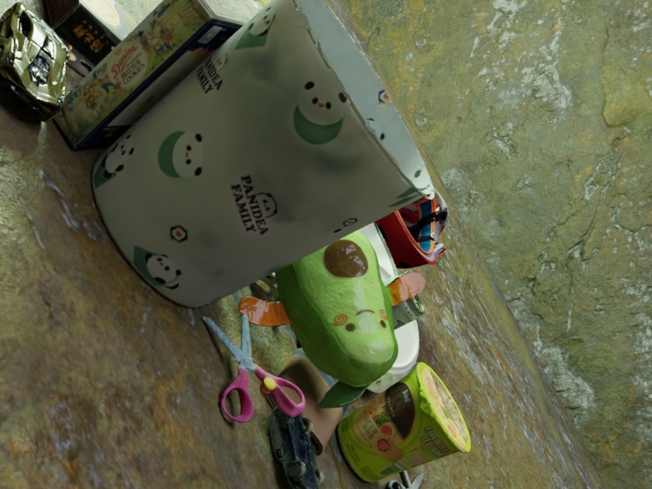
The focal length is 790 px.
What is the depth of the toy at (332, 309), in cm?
85.2
